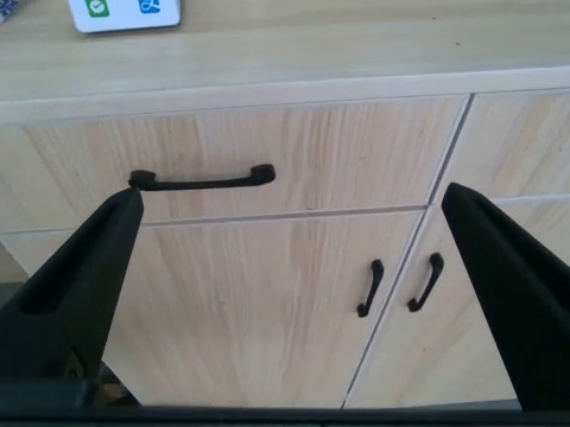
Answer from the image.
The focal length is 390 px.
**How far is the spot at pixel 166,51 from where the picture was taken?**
34.7 centimeters

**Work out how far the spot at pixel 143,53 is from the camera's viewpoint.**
34.5 centimeters

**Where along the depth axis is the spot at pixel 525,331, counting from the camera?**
8.6 centimeters

